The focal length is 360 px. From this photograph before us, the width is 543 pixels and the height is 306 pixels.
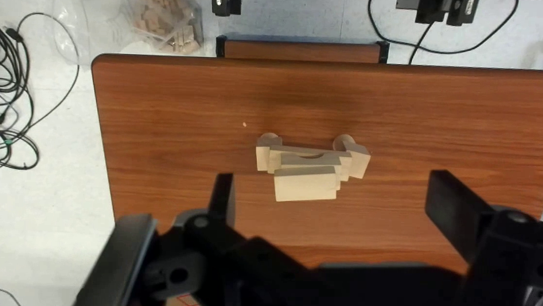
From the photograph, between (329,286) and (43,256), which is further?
(43,256)

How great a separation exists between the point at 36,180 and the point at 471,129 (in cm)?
162.3

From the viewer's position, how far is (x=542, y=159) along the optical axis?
45.4 centimetres

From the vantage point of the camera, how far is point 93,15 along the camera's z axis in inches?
38.96

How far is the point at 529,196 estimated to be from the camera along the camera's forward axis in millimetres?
476

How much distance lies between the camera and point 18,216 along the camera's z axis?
1581 mm

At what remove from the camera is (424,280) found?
92 mm

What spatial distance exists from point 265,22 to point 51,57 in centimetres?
77.4

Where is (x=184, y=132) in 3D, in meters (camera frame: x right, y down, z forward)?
(-0.115, -0.027, 0.470)

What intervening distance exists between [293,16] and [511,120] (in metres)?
0.798

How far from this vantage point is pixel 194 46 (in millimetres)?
1127

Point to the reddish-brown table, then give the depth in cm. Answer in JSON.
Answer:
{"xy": [179, 100], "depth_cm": 45.4}

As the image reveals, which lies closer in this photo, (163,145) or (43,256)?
(163,145)

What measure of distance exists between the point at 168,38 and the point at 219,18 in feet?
0.577

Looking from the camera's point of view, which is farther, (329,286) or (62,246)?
(62,246)

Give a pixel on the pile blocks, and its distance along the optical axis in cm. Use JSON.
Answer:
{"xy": [359, 161], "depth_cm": 40.0}

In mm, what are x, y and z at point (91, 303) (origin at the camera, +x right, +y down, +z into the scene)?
(-40, 34, 81)

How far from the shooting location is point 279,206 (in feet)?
1.647

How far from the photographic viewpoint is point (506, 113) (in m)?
0.434
